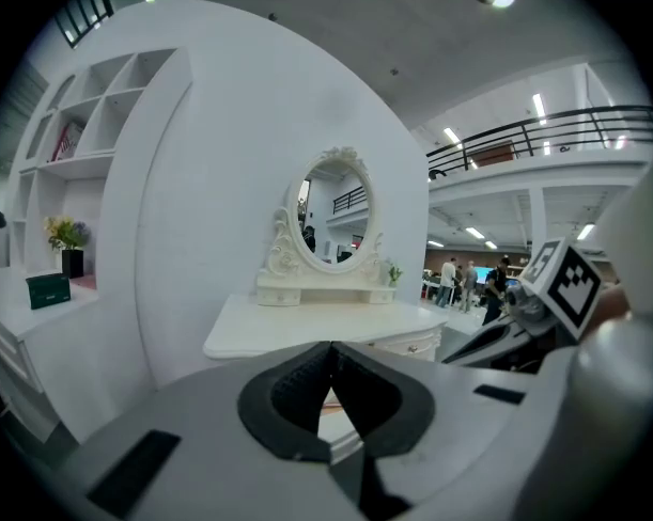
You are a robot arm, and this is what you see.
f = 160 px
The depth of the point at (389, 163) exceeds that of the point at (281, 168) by 27.8 cm.
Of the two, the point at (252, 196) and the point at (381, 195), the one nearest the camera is the point at (252, 196).
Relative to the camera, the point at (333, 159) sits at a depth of 78.4 cm.
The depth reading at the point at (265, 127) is 66.2 cm.
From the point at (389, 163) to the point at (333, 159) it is 48.8 cm.
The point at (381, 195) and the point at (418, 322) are 78.7 cm apart.
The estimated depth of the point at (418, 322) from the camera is 59.2 cm.
